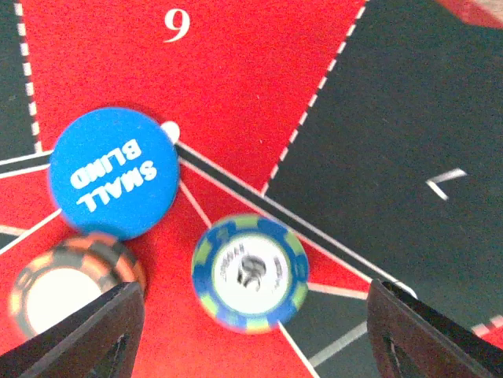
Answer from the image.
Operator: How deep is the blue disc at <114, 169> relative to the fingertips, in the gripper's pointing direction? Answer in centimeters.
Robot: 3.2 cm ahead.
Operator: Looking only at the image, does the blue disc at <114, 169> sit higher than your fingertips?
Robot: Yes.
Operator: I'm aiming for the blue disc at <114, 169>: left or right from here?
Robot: left
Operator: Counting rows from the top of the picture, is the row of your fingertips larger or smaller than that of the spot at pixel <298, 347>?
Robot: The row number is smaller for the fingertips.
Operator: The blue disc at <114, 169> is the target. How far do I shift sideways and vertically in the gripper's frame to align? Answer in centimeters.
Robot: Move the gripper 5.2 cm left and 3.1 cm up.
